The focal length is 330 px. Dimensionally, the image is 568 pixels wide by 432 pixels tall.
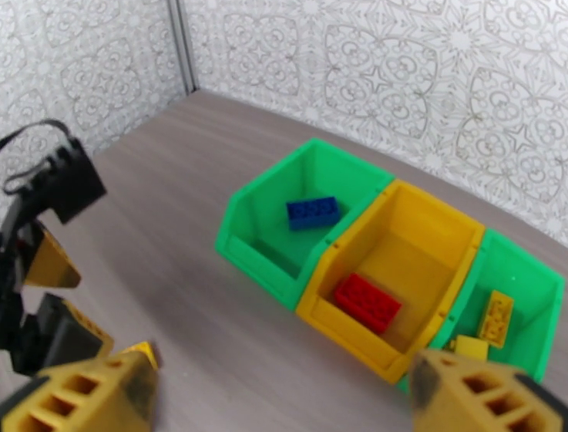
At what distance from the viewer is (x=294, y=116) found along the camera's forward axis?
0.63m

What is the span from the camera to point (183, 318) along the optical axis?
0.33m

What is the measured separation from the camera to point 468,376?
0.227 ft

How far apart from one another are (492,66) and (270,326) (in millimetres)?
428

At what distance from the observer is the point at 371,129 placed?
52.8 cm

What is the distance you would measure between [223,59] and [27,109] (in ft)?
1.47

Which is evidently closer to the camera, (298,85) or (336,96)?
(336,96)

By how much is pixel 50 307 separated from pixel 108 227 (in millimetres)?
316

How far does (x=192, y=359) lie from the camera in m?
0.30

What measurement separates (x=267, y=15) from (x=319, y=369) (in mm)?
559

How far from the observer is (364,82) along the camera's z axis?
1.564 ft

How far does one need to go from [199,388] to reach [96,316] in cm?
16.4

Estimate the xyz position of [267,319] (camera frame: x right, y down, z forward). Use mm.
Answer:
(-17, 109, 329)

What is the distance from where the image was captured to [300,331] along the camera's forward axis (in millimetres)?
317

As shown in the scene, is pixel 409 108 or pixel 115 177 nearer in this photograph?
pixel 409 108

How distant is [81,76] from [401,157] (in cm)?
65.8

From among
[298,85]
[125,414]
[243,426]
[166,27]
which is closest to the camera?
[125,414]

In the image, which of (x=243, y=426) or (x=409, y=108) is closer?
(x=243, y=426)

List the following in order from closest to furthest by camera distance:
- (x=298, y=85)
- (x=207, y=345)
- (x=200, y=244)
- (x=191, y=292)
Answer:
(x=207, y=345) < (x=191, y=292) < (x=200, y=244) < (x=298, y=85)

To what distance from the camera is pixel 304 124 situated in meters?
0.57

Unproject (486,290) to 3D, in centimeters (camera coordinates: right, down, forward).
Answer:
(24.2, 8.9, 31.7)

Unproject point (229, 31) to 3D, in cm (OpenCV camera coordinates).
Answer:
(-11.4, -38.3, 58.0)

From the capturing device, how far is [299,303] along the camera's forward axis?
297 mm
